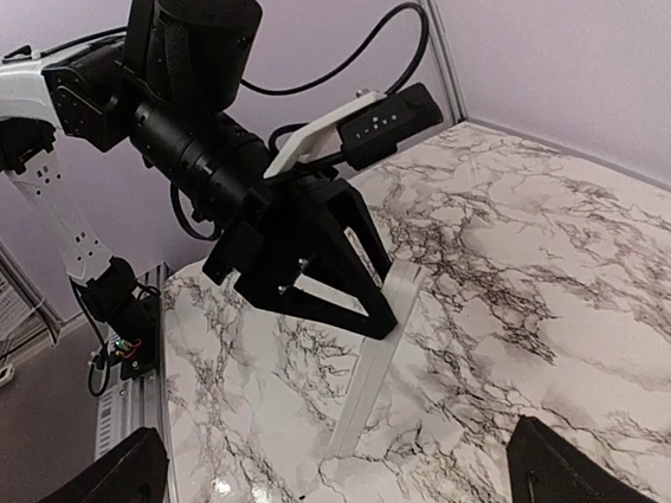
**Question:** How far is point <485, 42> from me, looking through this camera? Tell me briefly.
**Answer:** In this image, the depth of point <485, 42> is roughly 67.6 centimetres.

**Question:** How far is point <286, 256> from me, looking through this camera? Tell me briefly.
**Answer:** In this image, the depth of point <286, 256> is roughly 21.0 centimetres.

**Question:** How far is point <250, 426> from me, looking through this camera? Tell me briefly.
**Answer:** In this image, the depth of point <250, 426> is roughly 39.7 centimetres.

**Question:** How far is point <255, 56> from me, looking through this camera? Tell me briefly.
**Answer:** In this image, the depth of point <255, 56> is roughly 69.2 centimetres.

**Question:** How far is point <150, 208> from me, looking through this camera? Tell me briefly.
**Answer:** In this image, the depth of point <150, 208> is roughly 74.5 centimetres.

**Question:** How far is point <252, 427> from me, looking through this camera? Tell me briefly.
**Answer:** In this image, the depth of point <252, 427> is roughly 39.6 centimetres.

